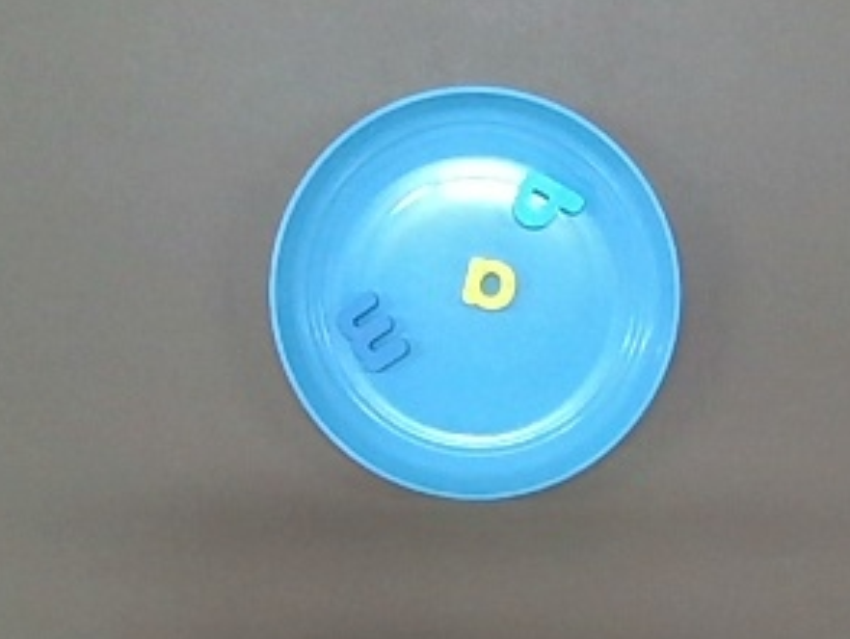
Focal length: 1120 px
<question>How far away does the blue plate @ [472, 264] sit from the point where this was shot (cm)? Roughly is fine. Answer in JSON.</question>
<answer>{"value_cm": 55}</answer>
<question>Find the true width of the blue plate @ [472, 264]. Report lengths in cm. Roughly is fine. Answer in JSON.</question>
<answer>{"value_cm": 20}</answer>
